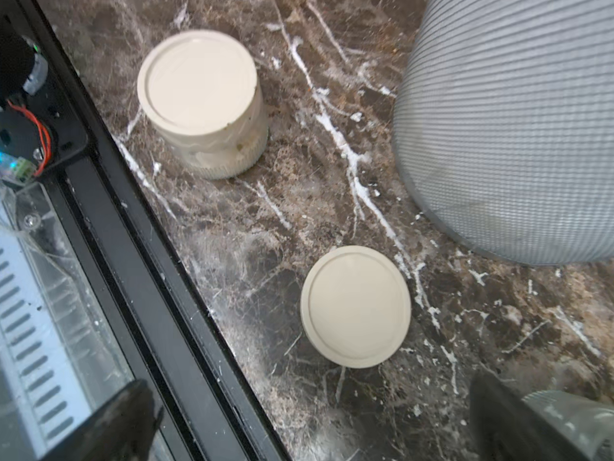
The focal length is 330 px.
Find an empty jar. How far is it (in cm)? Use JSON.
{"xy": [594, 433], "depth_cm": 18.1}
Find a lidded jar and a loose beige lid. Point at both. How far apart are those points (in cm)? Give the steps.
Lidded jar: pixel (200, 89), depth: about 21.6 cm
Loose beige lid: pixel (354, 304), depth: about 23.4 cm
Difference across the image: about 17.2 cm
Depth difference = 23.4 - 21.6 = 1.8 cm
Total distance = sqrt(difference across the image^2 + depth difference^2) = sqrt(17.2^2 + 1.8^2) = 17.3 cm
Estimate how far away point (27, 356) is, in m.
0.227
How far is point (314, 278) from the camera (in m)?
0.239
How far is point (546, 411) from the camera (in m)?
0.209
